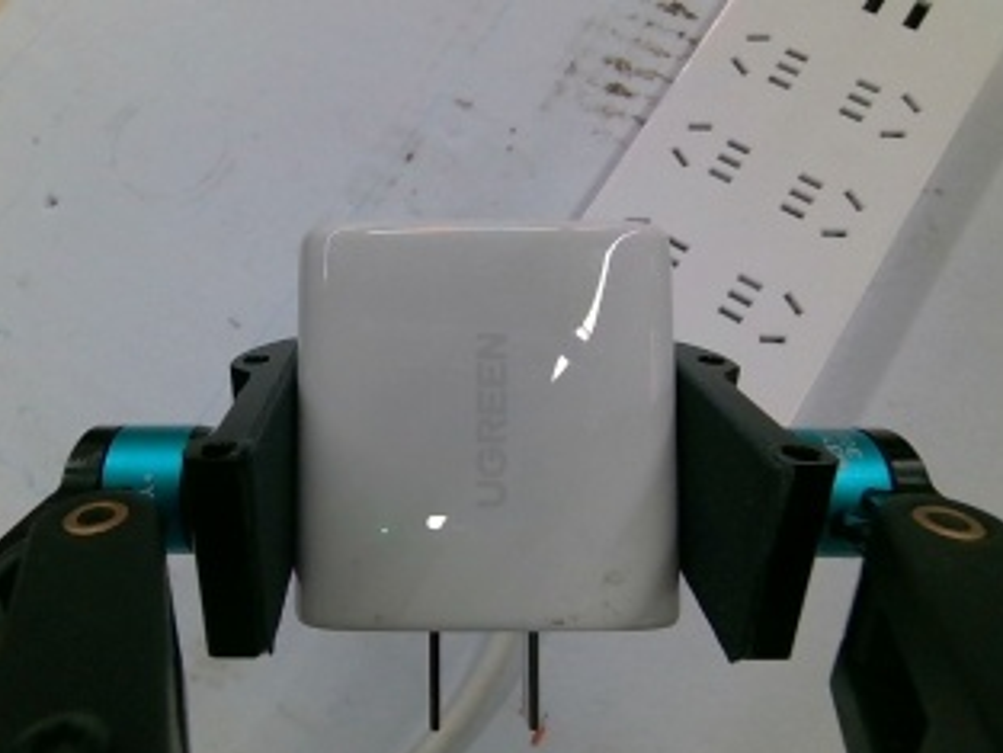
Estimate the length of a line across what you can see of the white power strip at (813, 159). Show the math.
Actual size ≈ 8.4 cm
Endpoints: (677, 81), (905, 212)
Apparent size = √((905 - 677)² + (212 - 81)²) = 263 px
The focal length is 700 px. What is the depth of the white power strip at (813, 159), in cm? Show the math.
Depth = focal length · actual size / apparent size = 700 · 8.4 / 263 = 22.4 cm
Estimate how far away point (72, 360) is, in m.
0.266
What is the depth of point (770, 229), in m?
0.221
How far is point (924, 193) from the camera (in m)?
0.249
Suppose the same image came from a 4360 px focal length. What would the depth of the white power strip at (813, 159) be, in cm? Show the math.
Depth = focal length · actual size / apparent size = 4360 · 8.4 / 263 = 139.3 cm
